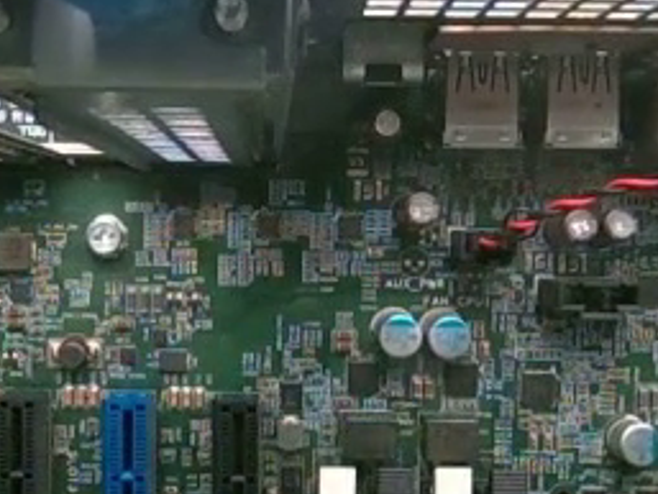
What distance separates the spot at (32, 65) from the camera?
=> Approximately 86mm.
Distance of the spot at (80, 221) relative to the motherboard at (218, 321)?
=> Approximately 33mm.
Distance of the motherboard at (218, 321) from the lens?
=> Approximately 195mm.
Guess how far the spot at (213, 341) is from the lens.
=> Approximately 195mm.
